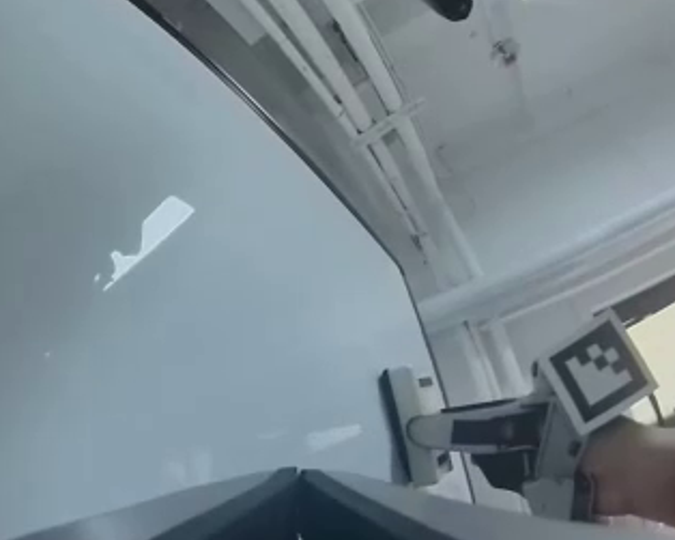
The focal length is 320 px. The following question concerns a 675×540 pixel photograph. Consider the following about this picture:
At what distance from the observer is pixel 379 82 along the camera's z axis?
4.876ft

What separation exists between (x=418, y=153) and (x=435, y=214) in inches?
19.91

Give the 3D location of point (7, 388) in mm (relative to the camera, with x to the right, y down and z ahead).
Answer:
(-89, 30, 58)

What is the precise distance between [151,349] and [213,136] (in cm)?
18.3

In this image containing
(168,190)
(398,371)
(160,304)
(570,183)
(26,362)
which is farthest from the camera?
(570,183)

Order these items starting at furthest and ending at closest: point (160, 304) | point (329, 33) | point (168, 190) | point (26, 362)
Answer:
point (329, 33) → point (168, 190) → point (160, 304) → point (26, 362)

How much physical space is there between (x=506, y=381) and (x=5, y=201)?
228.9 cm

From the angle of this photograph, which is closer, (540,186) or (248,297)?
(248,297)

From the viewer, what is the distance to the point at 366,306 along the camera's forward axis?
0.377 meters

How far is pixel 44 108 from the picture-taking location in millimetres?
104

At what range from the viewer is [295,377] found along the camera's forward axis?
7.31 inches

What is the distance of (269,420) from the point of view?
14.8cm

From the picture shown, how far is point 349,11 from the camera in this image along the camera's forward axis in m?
1.149

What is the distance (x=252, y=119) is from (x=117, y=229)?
9.72 inches

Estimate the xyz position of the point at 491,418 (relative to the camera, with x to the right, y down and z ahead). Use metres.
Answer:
(0.118, 0.108, 0.219)

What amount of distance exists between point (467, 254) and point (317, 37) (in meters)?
1.461

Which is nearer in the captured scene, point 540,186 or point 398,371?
point 398,371

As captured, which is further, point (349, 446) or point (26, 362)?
point (349, 446)

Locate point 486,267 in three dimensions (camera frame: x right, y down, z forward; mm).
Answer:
(1062, -29, 2242)

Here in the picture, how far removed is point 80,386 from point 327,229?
31.7 centimetres

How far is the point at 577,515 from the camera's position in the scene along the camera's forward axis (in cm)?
17.3

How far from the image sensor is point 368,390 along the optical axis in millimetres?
273

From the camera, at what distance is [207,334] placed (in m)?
0.139
